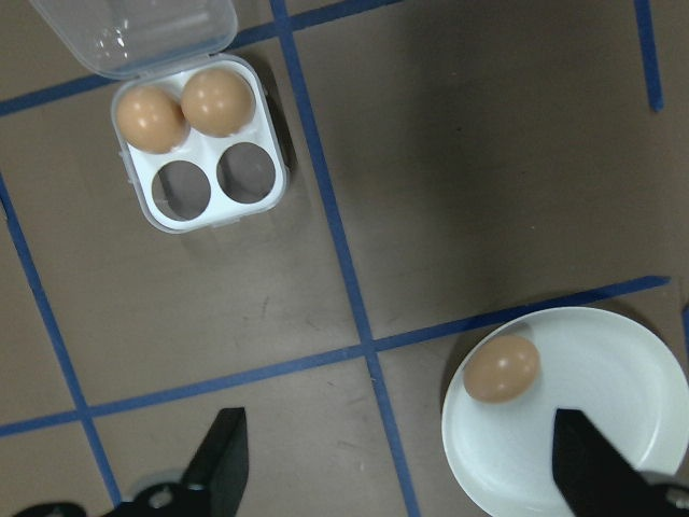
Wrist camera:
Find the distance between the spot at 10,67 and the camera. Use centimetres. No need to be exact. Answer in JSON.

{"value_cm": 35}

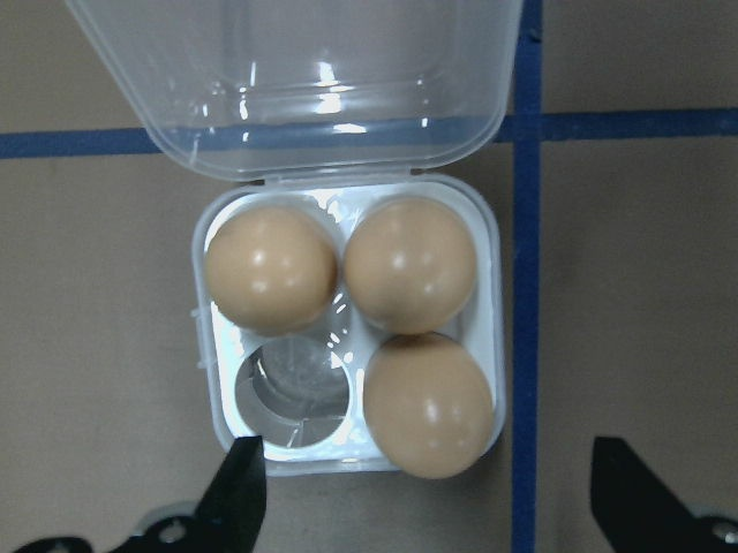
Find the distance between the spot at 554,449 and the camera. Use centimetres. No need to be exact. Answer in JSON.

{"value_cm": 22}

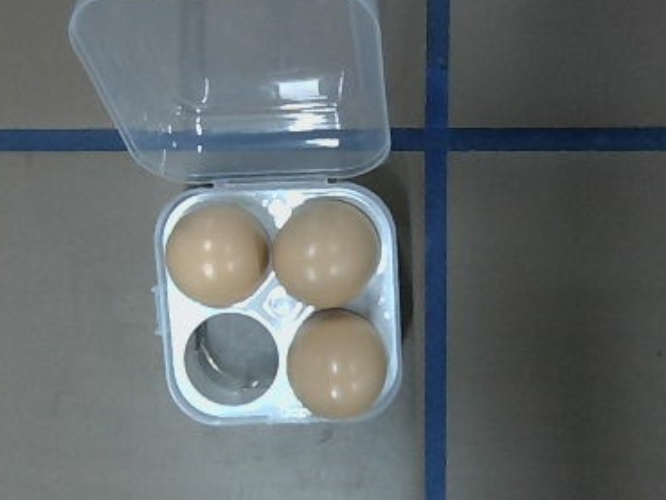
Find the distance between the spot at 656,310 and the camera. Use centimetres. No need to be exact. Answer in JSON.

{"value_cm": 37}

